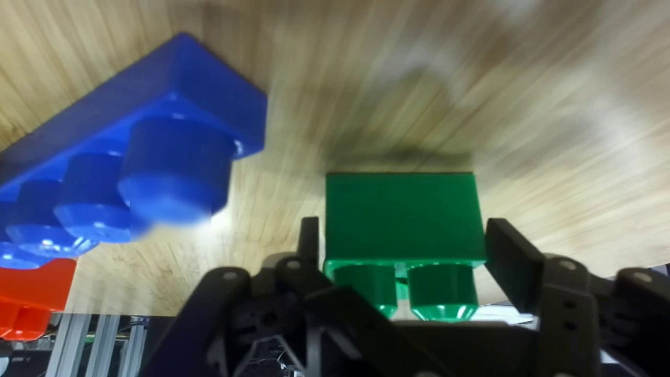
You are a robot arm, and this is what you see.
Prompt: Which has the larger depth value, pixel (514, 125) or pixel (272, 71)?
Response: pixel (514, 125)

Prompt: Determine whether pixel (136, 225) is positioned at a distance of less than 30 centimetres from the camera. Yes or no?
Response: yes

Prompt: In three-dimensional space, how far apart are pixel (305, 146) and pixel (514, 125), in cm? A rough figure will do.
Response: 7 centimetres

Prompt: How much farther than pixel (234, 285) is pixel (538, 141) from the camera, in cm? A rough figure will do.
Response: 3 centimetres

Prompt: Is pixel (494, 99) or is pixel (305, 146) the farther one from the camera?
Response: pixel (305, 146)

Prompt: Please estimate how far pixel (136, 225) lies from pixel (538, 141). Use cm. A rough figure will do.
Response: 14 centimetres

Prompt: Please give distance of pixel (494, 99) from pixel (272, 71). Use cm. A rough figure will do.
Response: 7 centimetres

